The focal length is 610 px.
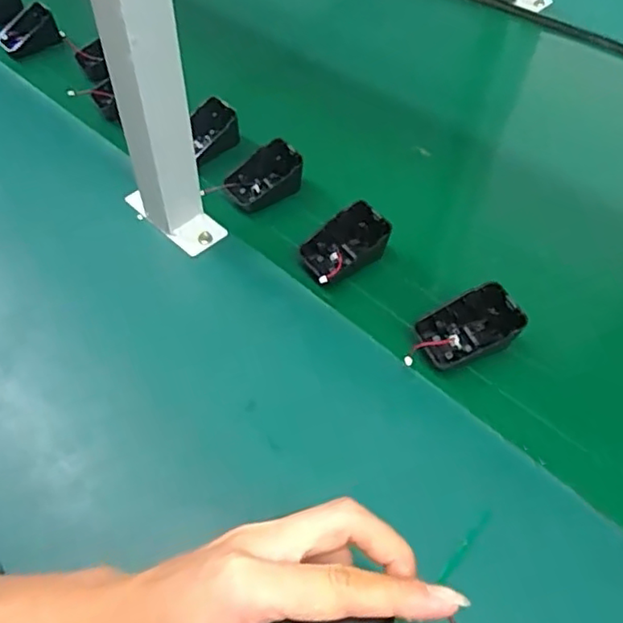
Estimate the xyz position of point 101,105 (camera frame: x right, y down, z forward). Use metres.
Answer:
(-0.231, -0.227, 0.640)

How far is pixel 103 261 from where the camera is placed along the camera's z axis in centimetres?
51.2

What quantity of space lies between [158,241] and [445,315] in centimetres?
24.9

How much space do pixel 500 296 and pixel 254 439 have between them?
20.7cm

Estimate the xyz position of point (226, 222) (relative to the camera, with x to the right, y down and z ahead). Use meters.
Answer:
(-0.078, -0.081, 0.545)

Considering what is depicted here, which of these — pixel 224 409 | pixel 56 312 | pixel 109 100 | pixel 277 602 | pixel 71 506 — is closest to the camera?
pixel 277 602

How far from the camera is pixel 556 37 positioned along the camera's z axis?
0.77 metres

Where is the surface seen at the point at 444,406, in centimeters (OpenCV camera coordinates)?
(9.2, 6.6, 43.9)

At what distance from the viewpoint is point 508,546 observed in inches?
15.06

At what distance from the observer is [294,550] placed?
0.27 m

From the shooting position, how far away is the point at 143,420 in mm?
423

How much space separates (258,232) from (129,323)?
147mm

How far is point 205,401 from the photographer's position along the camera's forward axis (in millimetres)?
433

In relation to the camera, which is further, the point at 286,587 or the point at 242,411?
the point at 242,411

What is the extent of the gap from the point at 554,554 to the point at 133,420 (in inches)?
11.01

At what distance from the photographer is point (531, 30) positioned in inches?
30.97

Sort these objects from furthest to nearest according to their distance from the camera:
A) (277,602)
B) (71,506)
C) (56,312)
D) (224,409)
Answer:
(56,312) > (224,409) > (71,506) > (277,602)

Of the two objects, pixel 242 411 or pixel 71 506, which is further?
pixel 242 411

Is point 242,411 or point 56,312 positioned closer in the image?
point 242,411

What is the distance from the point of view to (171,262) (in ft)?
1.68

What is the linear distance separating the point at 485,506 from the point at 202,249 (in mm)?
297

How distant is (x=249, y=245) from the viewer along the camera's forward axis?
0.54 m

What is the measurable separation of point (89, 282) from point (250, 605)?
331mm
